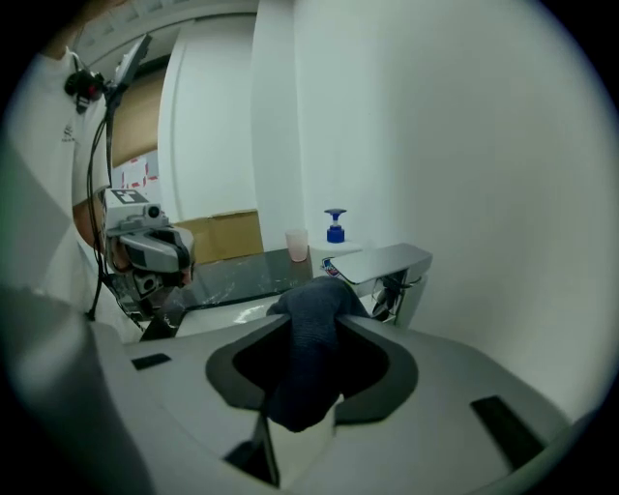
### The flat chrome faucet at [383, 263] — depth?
approximately 12.1 centimetres

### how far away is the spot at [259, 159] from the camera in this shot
approximately 53.7 centimetres

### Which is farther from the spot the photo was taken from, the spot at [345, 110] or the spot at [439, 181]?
the spot at [345, 110]

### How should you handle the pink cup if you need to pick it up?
Grip its sides gently and keep it upright.

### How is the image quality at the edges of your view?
The corners are black and the edges are blurry, as with a fisheye lens.

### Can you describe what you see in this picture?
A gripper holds a dark cloth in front of a white-walled corner with a flat silver faucet, a bottle with a blue pump top, a pink cup and a dark marbled counter, with another robotic device on the left.

